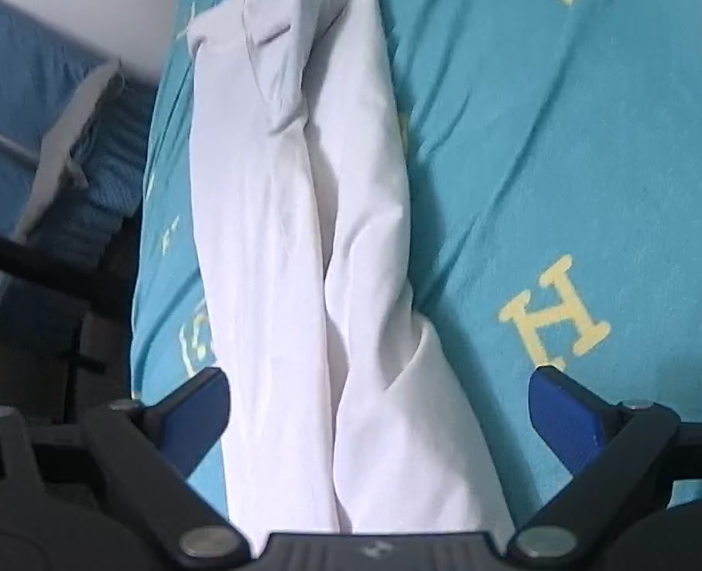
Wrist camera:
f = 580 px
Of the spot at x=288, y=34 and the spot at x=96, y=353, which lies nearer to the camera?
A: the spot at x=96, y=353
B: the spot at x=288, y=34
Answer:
B
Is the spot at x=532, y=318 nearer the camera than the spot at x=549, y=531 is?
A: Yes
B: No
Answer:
B
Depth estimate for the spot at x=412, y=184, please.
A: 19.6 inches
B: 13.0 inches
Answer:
B
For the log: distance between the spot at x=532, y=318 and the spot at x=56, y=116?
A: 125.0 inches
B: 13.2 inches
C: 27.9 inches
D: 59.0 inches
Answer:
D
